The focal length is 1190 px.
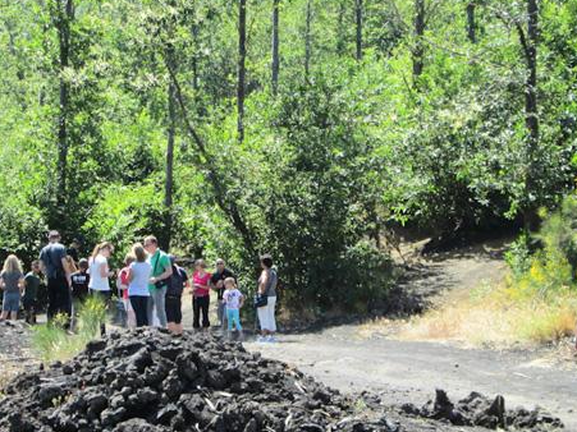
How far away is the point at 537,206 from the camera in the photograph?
84.8 ft

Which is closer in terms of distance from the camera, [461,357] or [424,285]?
[461,357]

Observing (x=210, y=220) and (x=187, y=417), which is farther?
(x=210, y=220)

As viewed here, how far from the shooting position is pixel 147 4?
28267 mm

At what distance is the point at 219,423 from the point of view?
990 centimetres

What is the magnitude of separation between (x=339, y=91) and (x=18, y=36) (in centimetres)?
4887

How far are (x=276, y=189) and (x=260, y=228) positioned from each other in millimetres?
963

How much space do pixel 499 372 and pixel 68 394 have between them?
6.82 m

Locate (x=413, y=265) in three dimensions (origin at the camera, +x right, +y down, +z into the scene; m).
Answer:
(2.97, 1.17, 28.18)

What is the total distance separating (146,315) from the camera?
669 inches

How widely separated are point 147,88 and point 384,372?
1465 centimetres

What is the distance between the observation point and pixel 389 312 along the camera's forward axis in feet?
79.8

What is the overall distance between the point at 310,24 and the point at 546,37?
40.1m

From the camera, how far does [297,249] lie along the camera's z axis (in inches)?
1005

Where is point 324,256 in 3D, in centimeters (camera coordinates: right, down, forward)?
(76, 86, 2534)

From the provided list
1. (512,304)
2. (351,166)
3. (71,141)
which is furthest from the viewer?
(71,141)

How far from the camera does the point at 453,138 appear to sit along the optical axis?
94.3 feet

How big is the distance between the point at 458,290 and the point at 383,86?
26.1 ft

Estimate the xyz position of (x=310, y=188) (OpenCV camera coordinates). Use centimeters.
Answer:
(46, -58, 2537)

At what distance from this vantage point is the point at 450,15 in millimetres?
50251

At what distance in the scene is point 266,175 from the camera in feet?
84.2

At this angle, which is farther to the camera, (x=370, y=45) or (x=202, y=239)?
(x=370, y=45)

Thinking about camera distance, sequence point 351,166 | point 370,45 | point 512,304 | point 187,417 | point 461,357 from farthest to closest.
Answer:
point 370,45 → point 351,166 → point 512,304 → point 461,357 → point 187,417
